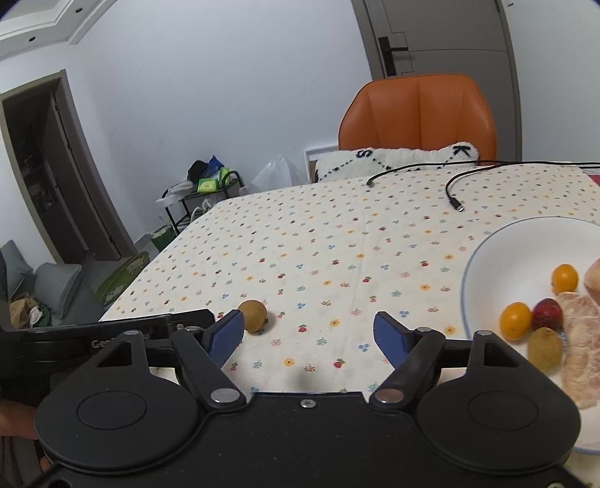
please estimate depth for the surface at (187, 214)
Measure in cm. Leave out the unit. 214.5
please estimate depth for the surface at (471, 37)
Measure in cm. Leave out the unit. 100.0
please estimate depth for the surface at (436, 300)
Measure in cm. Leave out the unit. 20.1
please estimate depth for the surface at (518, 274)
Measure in cm. Leave out the unit. 17.3
please estimate depth for the surface at (107, 122)
Measure in cm. Leave out the unit. 183.8
please estimate depth for the surface at (380, 301)
Measure in cm. Leave out the unit. 21.7
What's the z-distance of the surface at (263, 51) from the camera in cm? Leave out the unit. 135.8
distance the surface at (471, 37) and the surface at (187, 214)
Measure in cm. Leave out the unit. 236.4
